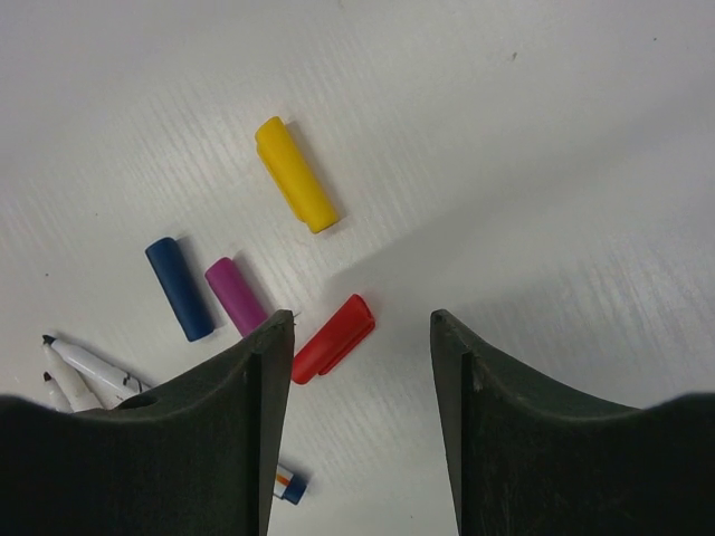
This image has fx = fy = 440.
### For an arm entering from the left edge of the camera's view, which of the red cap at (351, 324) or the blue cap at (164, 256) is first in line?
The blue cap.

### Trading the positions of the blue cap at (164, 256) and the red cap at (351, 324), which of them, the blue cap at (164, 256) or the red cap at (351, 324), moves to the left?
The red cap.

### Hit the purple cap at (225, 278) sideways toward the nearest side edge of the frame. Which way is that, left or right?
Left.

